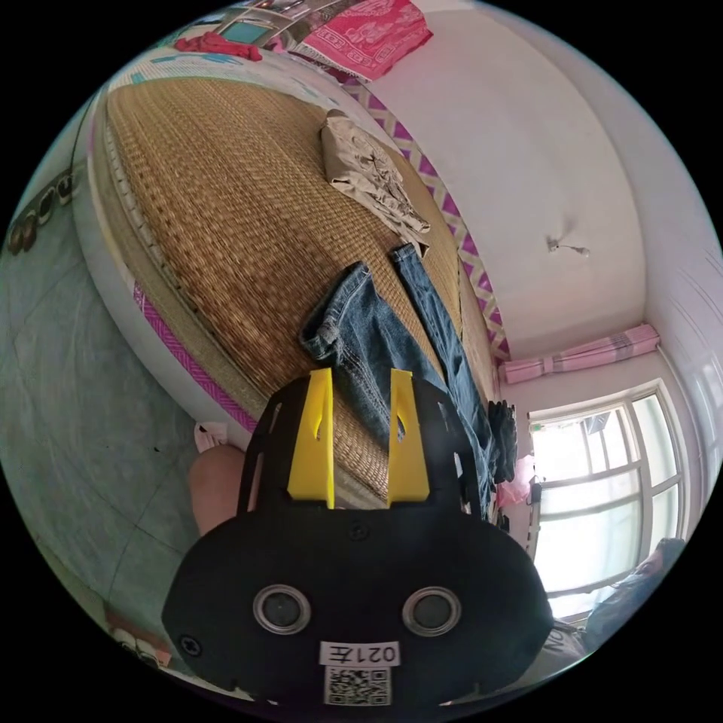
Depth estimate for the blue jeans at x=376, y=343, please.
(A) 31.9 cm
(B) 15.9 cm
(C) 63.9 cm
A
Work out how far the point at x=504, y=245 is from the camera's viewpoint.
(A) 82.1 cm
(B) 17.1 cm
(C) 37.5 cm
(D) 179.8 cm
D
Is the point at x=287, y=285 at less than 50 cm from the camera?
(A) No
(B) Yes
B
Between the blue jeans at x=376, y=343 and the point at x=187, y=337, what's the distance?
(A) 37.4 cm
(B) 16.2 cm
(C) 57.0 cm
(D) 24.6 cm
D
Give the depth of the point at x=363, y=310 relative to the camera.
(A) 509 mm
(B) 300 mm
B
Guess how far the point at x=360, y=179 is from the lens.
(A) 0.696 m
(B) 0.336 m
B
